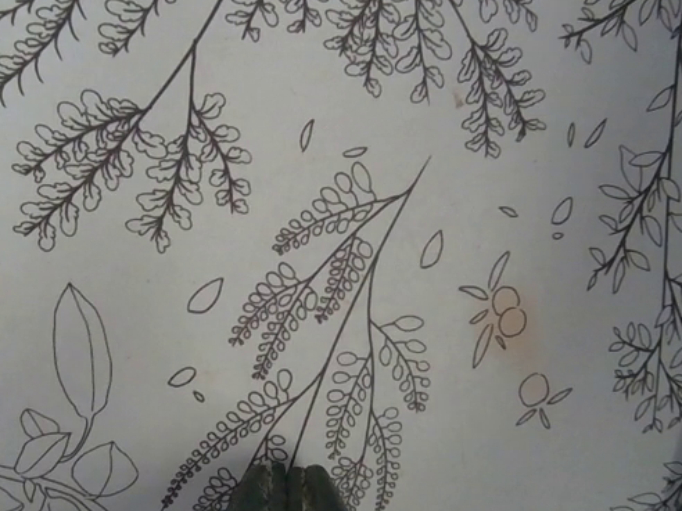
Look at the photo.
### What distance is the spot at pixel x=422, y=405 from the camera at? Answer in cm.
10.1 cm.

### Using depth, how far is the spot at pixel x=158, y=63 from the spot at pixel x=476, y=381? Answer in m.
0.072 m.

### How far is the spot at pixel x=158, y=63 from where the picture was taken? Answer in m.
0.087 m.

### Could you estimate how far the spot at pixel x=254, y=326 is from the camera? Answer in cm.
9.3 cm.

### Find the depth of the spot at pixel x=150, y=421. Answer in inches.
3.5 in.

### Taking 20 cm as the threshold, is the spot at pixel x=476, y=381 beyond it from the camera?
No.

